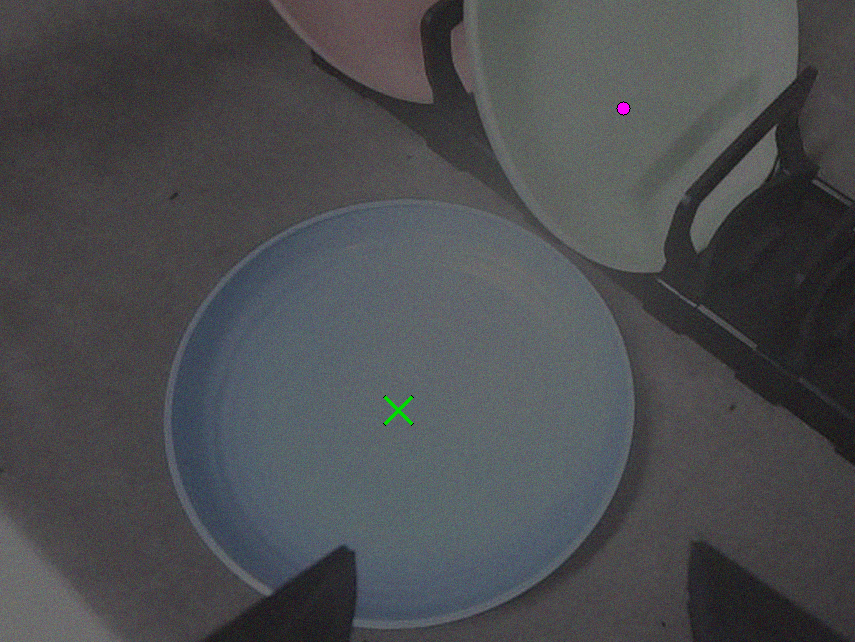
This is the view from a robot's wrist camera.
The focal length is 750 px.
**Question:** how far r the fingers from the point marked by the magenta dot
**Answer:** 29.1 cm

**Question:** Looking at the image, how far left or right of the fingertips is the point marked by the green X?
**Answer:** Left by 5.6 cm

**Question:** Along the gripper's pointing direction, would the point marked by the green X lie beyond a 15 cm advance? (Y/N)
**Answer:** Y

